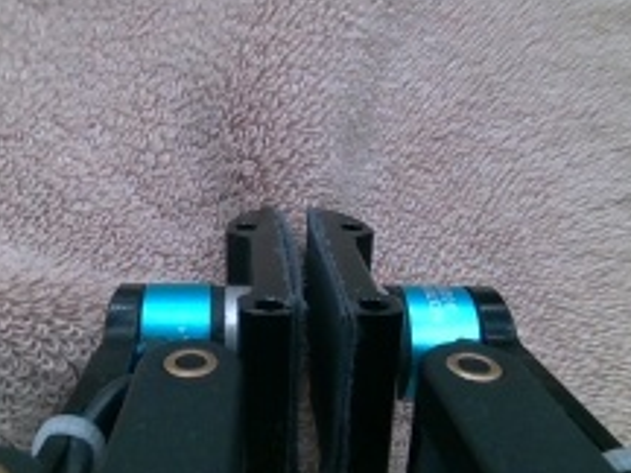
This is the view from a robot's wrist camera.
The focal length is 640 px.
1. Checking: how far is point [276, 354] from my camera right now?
Roughly 7.7 centimetres.
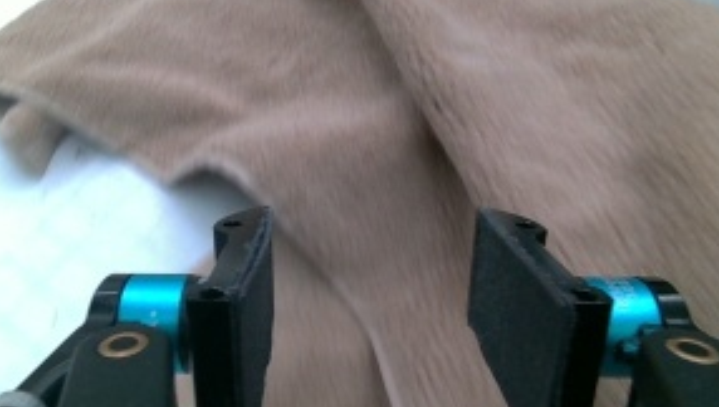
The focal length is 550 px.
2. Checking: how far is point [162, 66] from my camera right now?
Roughly 27.3 centimetres.
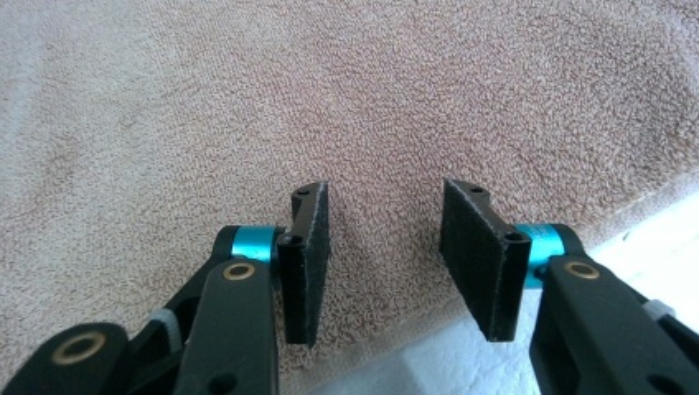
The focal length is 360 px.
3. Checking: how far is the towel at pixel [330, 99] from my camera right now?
Roughly 13.4 centimetres.
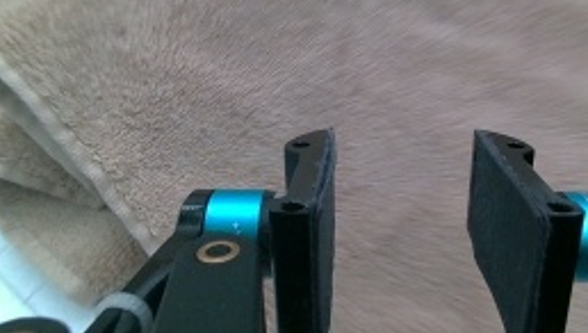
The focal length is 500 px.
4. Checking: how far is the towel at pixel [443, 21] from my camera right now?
Roughly 23.3 centimetres.
